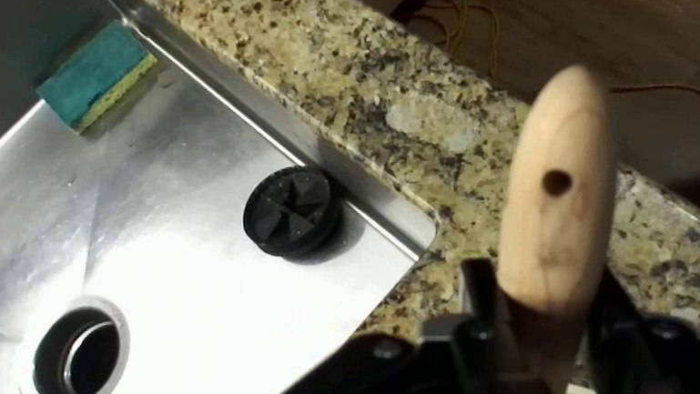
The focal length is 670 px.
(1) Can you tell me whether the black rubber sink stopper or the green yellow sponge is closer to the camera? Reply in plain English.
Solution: The nearer to the camera, of the black rubber sink stopper and the green yellow sponge, is the black rubber sink stopper.
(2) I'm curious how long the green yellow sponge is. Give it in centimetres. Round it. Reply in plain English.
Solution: A ruler laid along the green yellow sponge would read about 11 cm.
